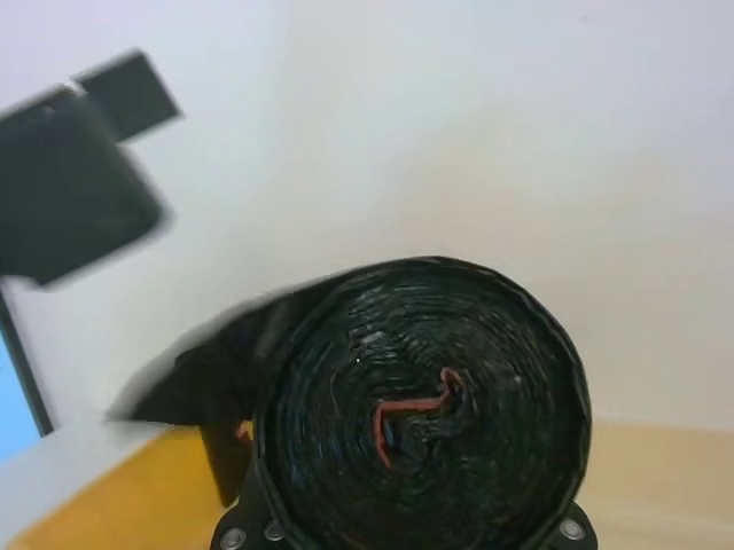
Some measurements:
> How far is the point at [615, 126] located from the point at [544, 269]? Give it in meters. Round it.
0.12 m
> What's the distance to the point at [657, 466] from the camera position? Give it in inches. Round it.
14 in
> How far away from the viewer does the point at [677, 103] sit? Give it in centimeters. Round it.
29 cm
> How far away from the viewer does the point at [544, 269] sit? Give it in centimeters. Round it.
37 cm
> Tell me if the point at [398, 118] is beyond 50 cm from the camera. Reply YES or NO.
NO
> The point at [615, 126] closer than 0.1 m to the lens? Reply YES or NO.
NO
